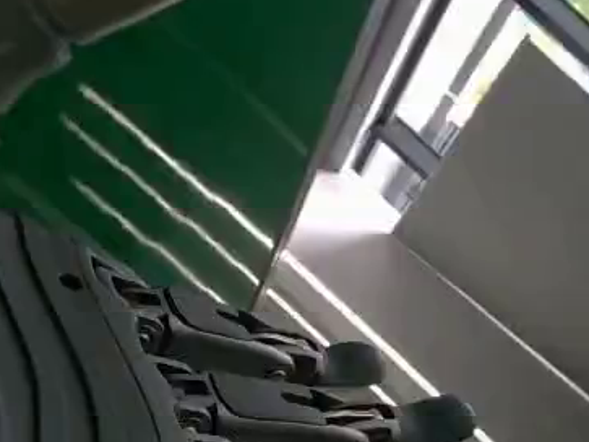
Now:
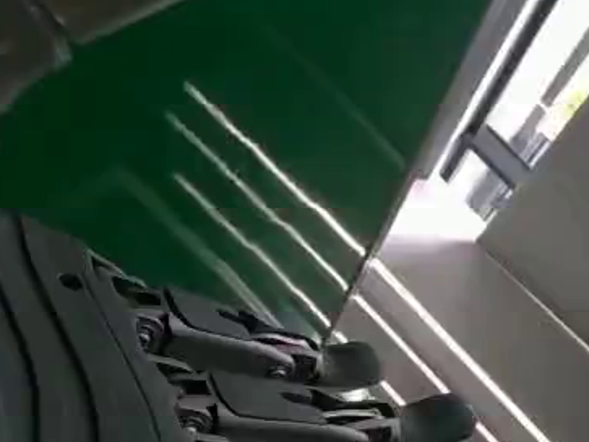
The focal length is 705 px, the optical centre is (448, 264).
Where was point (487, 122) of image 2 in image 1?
[396, 113]
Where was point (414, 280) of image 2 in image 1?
[329, 274]
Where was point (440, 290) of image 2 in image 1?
[357, 283]
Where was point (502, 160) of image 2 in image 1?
[412, 150]
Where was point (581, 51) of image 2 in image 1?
[485, 38]
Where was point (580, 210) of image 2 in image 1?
[493, 196]
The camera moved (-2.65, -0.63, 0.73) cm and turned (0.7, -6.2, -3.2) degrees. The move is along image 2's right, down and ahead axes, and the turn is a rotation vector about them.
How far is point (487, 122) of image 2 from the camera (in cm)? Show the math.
Same point in image 1: (396, 113)
Lens distortion: small
Without the rotation = (396, 113) rotated by (-0.7, 6.2, 3.2) degrees = (481, 122)
Shift in x = 481 - 487 = -6 px, too small to triangulate
Estimated depth ~ 371.6 cm
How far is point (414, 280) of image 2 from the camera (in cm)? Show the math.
Same point in image 1: (329, 274)
Lens distortion: small
Without the rotation = (329, 274) rotated by (-0.7, 6.2, 3.2) degrees = (406, 278)
Shift in x = 406 - 414 = -8 px, too small to triangulate
Estimated depth ~ 373.7 cm
